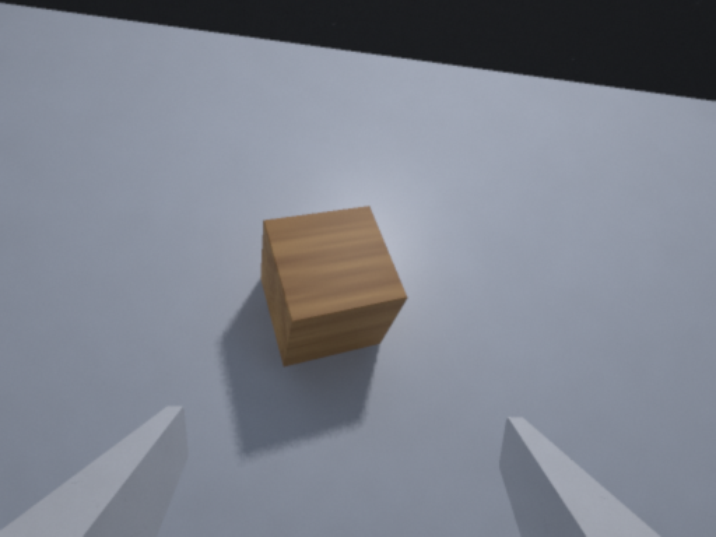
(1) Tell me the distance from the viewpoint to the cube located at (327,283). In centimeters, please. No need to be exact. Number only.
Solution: 17
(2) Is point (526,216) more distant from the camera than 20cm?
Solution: yes
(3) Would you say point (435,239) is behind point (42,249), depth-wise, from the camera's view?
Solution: yes
